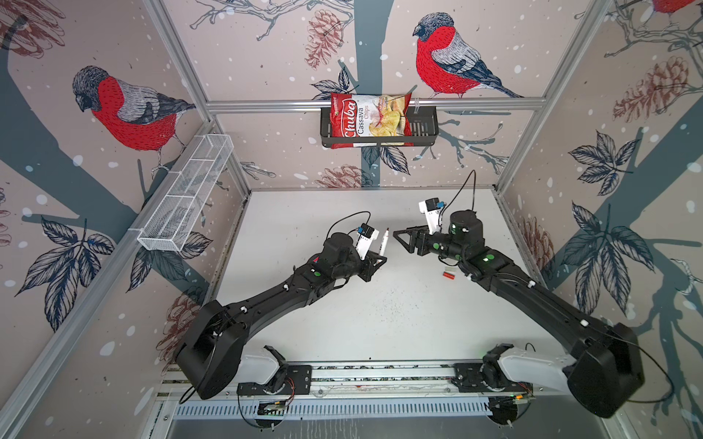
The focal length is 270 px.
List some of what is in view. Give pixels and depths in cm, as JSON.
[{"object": "white wire mesh shelf", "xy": [194, 178], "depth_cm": 83.7}]
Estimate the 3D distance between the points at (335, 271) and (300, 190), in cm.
69.9
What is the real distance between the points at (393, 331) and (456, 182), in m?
0.755
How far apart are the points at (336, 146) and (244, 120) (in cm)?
38.7
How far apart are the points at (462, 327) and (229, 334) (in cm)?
70.6
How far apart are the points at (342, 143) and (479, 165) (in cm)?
65.0
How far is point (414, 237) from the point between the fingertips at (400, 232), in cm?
9.6
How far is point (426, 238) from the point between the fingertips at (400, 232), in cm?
10.7
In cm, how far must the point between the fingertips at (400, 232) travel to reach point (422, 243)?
11.3
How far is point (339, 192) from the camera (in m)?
1.265
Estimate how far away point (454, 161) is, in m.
1.178
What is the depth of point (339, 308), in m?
0.888
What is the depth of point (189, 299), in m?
0.871
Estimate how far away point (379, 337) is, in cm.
83.1
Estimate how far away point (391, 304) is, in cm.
89.2
